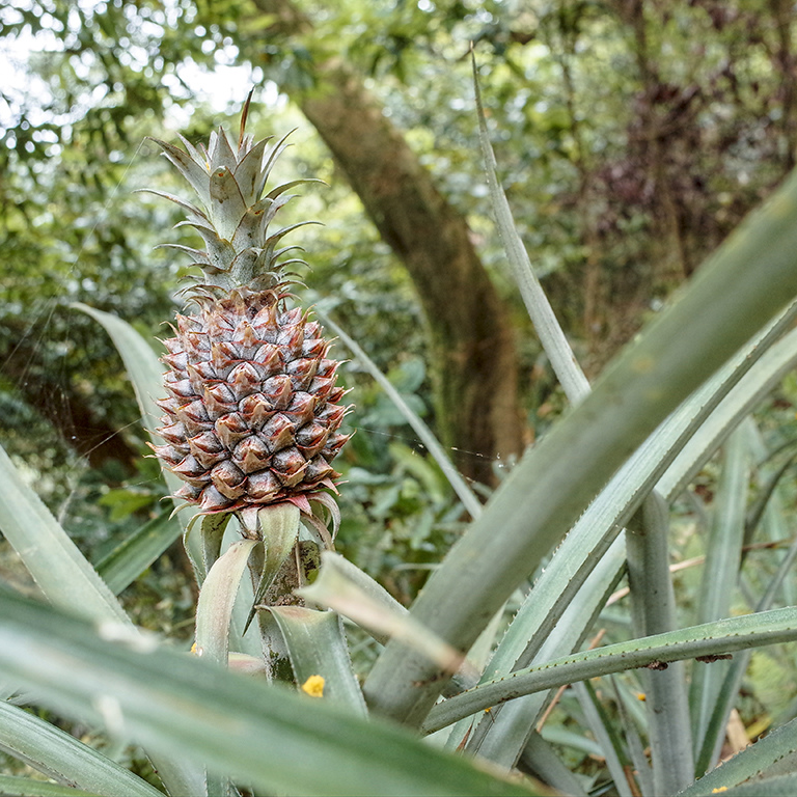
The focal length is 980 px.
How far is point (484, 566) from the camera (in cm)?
32.8
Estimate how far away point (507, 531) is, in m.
0.321
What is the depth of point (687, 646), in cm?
42.0
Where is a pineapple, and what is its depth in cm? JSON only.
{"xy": [246, 352], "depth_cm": 54.6}
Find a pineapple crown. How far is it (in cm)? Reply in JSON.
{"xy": [231, 212], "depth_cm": 57.4}
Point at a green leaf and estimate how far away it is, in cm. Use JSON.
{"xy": [526, 271], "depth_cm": 55.4}
